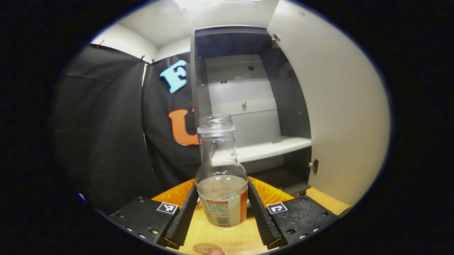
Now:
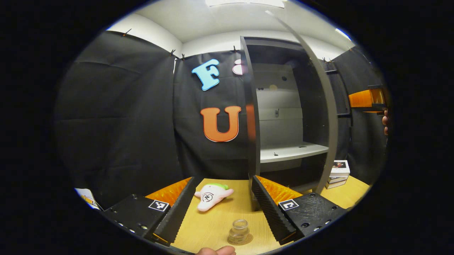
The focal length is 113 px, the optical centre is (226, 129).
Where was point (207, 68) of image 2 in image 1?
[174, 69]
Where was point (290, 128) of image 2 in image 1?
[262, 122]
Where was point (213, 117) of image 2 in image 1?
[181, 119]
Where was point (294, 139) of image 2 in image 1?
[270, 133]
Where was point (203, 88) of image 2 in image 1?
[171, 91]
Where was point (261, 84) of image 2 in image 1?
[224, 76]
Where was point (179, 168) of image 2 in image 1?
[155, 175]
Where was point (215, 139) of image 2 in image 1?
[185, 143]
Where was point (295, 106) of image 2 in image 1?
[266, 96]
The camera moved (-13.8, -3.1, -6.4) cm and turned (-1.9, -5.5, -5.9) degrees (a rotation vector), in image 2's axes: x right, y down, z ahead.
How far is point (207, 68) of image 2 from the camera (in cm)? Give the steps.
Match in image 1: (174, 69)
Lens distortion: too large to triangulate
Depth ≈ 87.8 cm
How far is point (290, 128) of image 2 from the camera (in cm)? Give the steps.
Match in image 1: (262, 122)
Lens distortion: too large to triangulate
Depth ≈ 59.8 cm
